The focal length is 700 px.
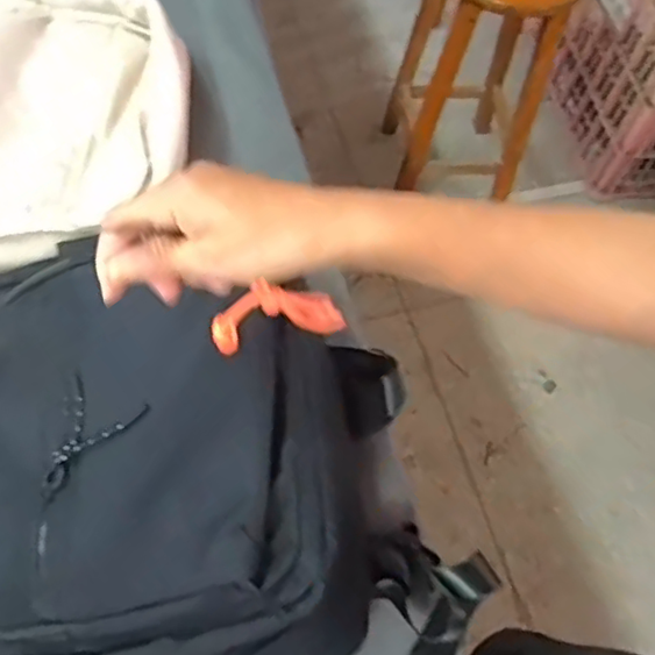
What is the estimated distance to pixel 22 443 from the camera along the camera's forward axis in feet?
1.526

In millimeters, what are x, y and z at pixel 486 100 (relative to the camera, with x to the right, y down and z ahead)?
(407, -583, 1747)

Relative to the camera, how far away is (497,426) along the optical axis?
1507mm

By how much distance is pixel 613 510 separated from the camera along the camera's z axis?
1.468 metres

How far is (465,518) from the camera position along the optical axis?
1.391m

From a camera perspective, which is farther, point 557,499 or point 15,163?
point 557,499

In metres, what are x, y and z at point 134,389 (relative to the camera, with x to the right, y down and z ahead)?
(-0.124, 0.038, 0.451)

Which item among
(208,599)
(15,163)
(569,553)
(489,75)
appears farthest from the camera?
(489,75)

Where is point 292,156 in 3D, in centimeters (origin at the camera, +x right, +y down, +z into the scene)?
(-3.4, -16.8, 66.9)

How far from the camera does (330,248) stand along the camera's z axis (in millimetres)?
313

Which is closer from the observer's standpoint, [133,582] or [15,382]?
[133,582]

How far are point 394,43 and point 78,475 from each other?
2026mm

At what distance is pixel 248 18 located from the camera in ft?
2.464

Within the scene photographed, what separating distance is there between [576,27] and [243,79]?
1.430m

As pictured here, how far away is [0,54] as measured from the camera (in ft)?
1.996

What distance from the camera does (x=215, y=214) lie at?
0.309 metres

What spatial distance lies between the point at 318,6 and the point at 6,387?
1842 millimetres

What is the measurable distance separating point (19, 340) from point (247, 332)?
18.2 centimetres

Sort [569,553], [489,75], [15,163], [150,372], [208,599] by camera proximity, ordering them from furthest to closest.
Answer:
1. [489,75]
2. [569,553]
3. [15,163]
4. [150,372]
5. [208,599]

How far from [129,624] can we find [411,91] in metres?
1.520

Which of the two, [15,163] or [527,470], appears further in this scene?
[527,470]

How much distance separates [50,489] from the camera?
1.444ft

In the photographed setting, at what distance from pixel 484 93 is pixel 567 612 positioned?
118.1 centimetres
